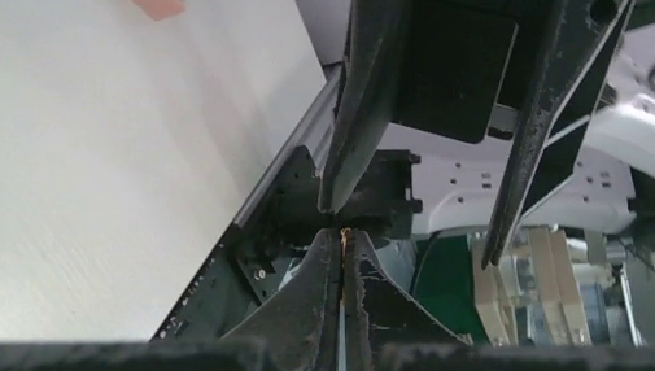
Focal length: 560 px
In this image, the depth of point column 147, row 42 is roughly 44.7 centimetres.
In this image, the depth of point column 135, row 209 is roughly 40.9 centimetres.
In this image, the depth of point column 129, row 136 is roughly 41.4 centimetres.
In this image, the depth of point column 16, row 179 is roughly 32.8 centimetres.
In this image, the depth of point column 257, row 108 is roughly 58.3 centimetres.
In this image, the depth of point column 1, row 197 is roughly 31.9 centimetres.
